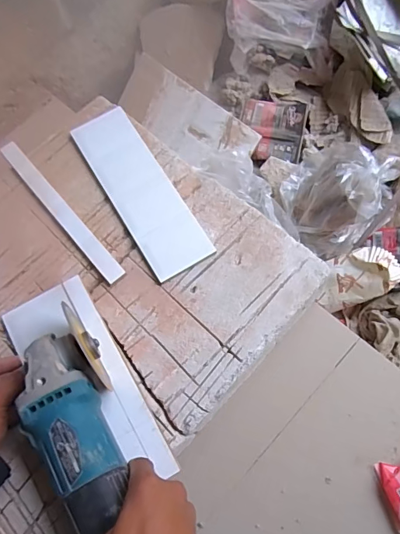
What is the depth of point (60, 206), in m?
0.508
